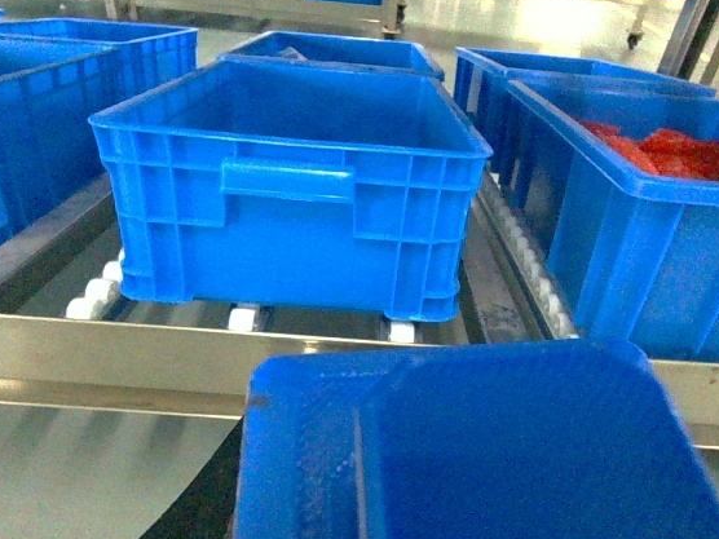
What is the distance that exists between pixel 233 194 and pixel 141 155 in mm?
75

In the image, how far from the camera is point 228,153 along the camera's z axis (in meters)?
0.404

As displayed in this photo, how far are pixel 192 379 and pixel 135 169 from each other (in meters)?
0.180

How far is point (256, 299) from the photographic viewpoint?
0.483m

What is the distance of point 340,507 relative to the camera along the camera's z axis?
64mm

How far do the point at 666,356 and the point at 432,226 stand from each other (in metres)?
0.246

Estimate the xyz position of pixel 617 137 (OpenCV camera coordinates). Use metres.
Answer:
(0.371, -0.190, 0.741)

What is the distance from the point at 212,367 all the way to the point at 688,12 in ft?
3.568

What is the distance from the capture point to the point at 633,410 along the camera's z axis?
0.223 feet

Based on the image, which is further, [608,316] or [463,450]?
[608,316]

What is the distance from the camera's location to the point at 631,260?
0.411 m

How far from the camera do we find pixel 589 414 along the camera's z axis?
0.226 feet

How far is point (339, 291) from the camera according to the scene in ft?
1.564

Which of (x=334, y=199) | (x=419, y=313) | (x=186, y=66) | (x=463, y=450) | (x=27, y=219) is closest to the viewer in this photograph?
(x=463, y=450)

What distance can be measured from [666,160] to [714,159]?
8.1 centimetres

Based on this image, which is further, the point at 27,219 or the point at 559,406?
the point at 27,219

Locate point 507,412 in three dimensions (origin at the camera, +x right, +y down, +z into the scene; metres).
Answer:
(0.020, 0.019, 0.069)

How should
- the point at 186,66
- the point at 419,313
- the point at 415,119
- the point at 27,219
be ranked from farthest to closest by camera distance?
the point at 186,66 → the point at 415,119 → the point at 27,219 → the point at 419,313

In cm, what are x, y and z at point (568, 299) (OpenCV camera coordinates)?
(20.2, 2.9, 50.1)

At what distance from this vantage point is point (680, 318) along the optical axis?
437 millimetres

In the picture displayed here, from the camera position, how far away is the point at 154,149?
16.12 inches

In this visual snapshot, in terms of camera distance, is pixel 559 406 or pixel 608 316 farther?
pixel 608 316

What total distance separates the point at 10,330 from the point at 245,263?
0.195 meters
